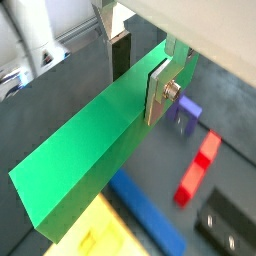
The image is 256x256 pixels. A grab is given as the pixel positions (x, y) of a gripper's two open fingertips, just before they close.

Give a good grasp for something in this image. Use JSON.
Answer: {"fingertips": [[188, 157], [214, 171]]}

